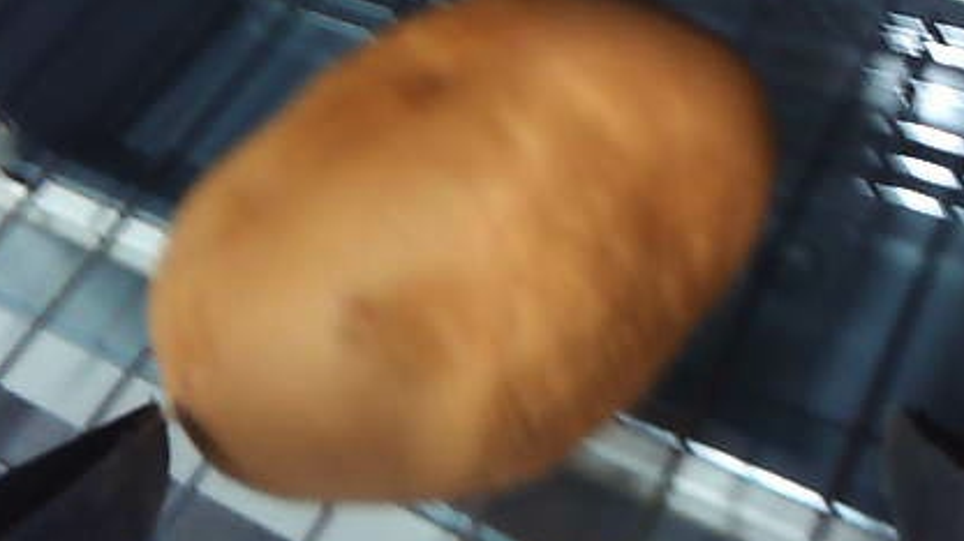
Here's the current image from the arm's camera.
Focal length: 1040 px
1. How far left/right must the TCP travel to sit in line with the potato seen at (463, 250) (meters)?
About 0.011m left.
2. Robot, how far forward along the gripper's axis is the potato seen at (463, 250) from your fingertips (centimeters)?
1.7cm forward.
